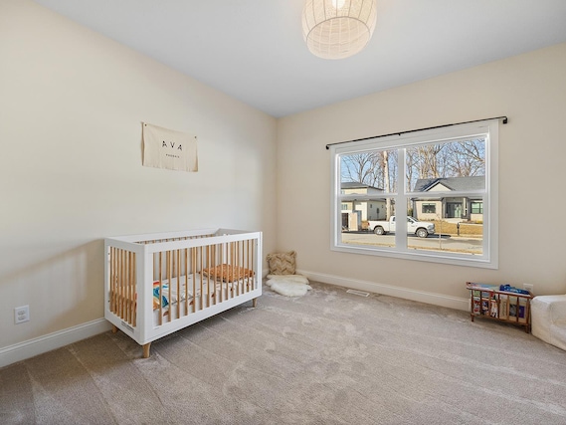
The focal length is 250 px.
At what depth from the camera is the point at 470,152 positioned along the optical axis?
2.62 metres

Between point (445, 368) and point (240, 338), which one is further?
point (240, 338)

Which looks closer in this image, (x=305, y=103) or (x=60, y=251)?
(x=60, y=251)

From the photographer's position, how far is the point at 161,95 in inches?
94.9

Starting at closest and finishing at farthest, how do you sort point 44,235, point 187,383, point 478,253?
point 187,383, point 44,235, point 478,253

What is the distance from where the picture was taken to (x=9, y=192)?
1.59 meters

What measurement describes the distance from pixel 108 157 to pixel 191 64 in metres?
1.21

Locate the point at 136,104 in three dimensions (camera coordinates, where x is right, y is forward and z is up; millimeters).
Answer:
(-1338, 2228, 990)

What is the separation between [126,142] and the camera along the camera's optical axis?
2161 mm

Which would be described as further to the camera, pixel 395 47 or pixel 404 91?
pixel 404 91

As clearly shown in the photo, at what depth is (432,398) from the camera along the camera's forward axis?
1372mm

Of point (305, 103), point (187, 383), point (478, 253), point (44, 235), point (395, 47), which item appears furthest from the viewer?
point (305, 103)

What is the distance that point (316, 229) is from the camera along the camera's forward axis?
3534 mm

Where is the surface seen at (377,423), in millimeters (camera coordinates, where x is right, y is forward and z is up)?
(458, 1211, -1026)

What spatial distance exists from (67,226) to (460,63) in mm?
3723

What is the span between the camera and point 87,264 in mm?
1943

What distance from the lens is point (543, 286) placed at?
2217 mm

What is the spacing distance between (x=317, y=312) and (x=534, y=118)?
8.66 feet

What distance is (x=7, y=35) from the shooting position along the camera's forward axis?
62.5 inches

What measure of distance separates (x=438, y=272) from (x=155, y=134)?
3230 mm

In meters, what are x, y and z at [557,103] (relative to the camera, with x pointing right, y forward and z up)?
(2.35, 2.16, 0.94)

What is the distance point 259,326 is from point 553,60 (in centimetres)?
343

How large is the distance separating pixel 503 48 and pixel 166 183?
10.9 feet
